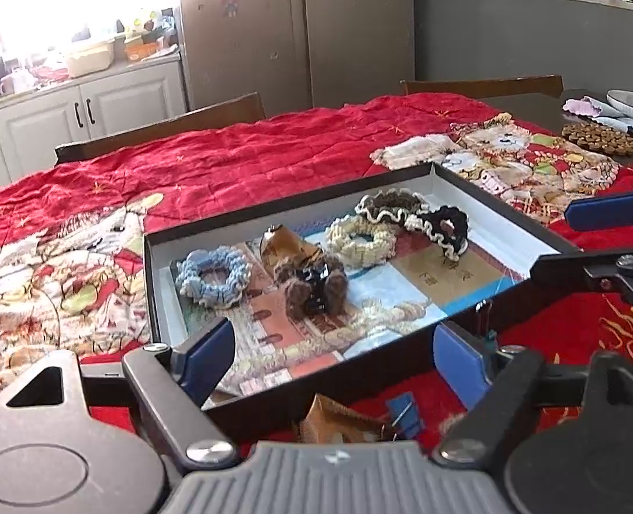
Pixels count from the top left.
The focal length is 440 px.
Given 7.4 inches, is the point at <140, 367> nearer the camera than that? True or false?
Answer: true
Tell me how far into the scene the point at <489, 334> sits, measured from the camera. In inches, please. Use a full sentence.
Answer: The point at <489, 334> appears at a camera distance of 11.2 inches.
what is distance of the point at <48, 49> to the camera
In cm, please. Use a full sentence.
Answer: Looking through the camera, the point at <48, 49> is about 172.5 centimetres away.
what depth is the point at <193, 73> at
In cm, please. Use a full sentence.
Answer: From where the picture was taken, the point at <193, 73> is about 138.9 centimetres away.
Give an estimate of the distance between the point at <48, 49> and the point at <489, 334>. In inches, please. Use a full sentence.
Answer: Going straight from the point at <48, 49> to the point at <489, 334> covers 92.3 inches.
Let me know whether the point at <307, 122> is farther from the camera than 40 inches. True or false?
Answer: false
